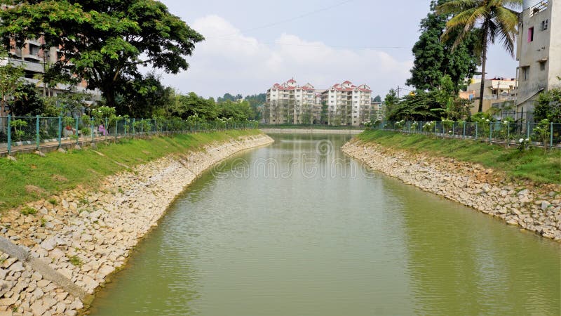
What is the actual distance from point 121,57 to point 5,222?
79.0ft

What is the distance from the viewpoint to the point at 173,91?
56.1 m

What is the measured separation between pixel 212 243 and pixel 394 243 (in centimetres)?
702

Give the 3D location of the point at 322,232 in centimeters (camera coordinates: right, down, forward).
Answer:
(174, 312, 1753)

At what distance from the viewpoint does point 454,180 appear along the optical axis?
26.1 meters

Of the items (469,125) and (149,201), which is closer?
(149,201)

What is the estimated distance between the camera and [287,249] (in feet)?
50.0

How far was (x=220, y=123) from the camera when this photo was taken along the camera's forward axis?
68375mm

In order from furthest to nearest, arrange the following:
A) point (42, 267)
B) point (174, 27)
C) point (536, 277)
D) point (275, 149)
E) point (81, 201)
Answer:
point (275, 149), point (174, 27), point (81, 201), point (536, 277), point (42, 267)

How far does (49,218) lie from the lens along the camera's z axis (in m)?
12.9

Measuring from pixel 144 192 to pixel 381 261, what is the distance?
12.9 m

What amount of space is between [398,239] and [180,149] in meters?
25.9

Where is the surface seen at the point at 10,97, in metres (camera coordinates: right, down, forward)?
(-18.03, -4.01, 28.05)

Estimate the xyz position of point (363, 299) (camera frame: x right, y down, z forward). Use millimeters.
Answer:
(2223, 3779, 11219)

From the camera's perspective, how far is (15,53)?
55844 mm

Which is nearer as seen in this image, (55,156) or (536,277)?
(536,277)

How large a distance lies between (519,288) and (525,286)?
12.6 inches

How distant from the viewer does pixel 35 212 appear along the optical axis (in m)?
12.6

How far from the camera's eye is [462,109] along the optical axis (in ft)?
147

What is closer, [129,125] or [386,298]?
[386,298]

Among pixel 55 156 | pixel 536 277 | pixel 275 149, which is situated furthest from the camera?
pixel 275 149

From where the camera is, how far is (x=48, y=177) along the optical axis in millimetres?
15641

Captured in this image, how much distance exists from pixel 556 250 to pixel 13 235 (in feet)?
57.2
